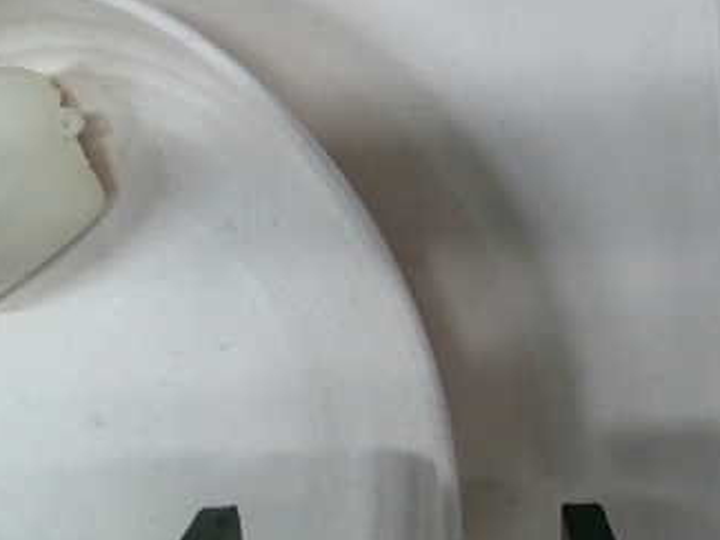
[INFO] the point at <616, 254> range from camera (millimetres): 150
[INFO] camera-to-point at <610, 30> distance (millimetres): 143
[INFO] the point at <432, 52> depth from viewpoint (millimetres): 159
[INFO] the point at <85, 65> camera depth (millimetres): 199
